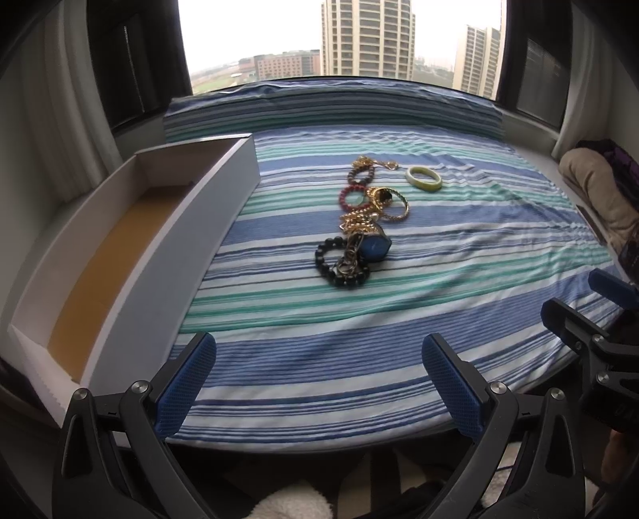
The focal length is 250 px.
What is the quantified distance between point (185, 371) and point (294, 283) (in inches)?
8.63

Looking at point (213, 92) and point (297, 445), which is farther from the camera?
point (213, 92)

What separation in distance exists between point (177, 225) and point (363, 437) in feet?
0.936

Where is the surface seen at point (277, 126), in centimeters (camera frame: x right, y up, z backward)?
(-11.7, 40.5, -63.8)

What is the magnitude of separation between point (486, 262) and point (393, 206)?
17.7 cm

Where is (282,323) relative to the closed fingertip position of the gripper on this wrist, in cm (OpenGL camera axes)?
(-3.8, -3.0, -13.2)

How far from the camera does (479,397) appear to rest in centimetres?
6.0

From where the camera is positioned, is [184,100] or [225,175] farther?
[184,100]

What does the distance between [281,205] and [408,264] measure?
220 mm

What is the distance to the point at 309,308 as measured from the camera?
274mm

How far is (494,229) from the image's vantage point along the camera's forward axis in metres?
0.349

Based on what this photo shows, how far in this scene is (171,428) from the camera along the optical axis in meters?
0.062

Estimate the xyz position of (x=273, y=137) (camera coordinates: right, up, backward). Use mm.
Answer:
(-118, 342, -595)

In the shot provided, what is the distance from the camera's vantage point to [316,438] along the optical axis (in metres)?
0.184

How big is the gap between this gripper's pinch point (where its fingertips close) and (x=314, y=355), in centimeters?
12.2

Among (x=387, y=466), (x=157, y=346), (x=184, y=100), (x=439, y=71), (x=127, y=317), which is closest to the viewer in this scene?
(x=127, y=317)

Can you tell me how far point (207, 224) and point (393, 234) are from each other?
260 mm

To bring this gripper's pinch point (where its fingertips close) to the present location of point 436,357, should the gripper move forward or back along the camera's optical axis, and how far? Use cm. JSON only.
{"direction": "back", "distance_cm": 3.7}

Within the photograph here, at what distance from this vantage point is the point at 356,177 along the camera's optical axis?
44.3 centimetres

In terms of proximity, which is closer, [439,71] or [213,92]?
[213,92]

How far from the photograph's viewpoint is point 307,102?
60.5 centimetres

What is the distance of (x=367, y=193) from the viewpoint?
1.280 ft

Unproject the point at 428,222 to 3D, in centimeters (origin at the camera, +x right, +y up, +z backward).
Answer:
(17.8, 6.7, -36.2)

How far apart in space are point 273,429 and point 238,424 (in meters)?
0.034

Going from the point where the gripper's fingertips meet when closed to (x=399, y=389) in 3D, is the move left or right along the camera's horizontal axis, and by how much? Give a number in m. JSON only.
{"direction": "right", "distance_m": 0.082}

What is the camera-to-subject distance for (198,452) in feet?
0.581

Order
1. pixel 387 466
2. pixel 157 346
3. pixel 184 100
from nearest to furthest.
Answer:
pixel 157 346
pixel 387 466
pixel 184 100
